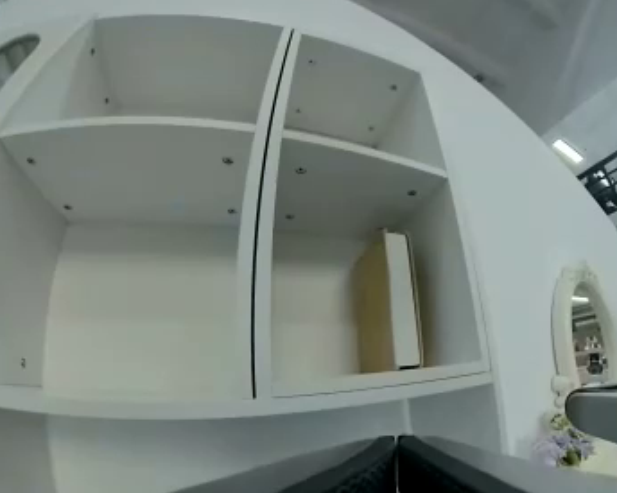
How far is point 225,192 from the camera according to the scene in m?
0.46

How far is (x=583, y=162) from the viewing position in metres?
3.23

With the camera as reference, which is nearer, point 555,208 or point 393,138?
point 393,138

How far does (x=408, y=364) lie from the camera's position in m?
0.33

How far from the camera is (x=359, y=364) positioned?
1.552 feet

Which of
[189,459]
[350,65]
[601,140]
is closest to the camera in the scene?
[189,459]

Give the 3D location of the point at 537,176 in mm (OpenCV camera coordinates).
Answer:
(1047, -401, 1015)

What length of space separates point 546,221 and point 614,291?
2.310ft

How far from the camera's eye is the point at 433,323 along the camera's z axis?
0.39 meters

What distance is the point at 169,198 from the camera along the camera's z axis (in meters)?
0.47

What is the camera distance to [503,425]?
0.23 metres

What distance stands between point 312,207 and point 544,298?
811 millimetres

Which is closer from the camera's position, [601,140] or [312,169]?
[312,169]

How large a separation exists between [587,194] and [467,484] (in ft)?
7.17

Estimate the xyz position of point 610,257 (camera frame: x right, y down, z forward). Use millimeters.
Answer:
(1780, -53, 1007)

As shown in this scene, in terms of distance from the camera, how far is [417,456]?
7.0 cm

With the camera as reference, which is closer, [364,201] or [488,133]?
[364,201]

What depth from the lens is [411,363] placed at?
0.33 m

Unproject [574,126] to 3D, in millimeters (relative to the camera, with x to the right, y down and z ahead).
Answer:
(4081, -2317, 3060)

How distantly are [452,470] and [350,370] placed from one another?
0.44m

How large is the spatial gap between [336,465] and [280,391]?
170 millimetres

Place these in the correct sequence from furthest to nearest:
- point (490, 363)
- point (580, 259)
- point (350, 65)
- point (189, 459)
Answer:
1. point (580, 259)
2. point (350, 65)
3. point (189, 459)
4. point (490, 363)

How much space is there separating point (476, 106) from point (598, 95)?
4063mm
